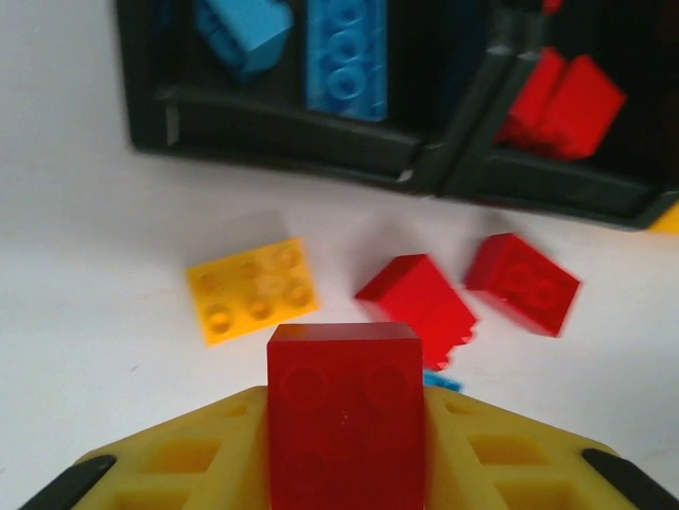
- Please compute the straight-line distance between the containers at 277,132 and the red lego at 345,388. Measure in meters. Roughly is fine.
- 0.10 m.
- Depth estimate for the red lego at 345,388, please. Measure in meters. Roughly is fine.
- 0.08 m.
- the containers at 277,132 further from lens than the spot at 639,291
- No.
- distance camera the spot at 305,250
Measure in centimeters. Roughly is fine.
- 19 cm.
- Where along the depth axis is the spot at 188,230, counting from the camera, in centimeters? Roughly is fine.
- 18 cm.
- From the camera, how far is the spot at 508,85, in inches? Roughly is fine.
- 6 in.
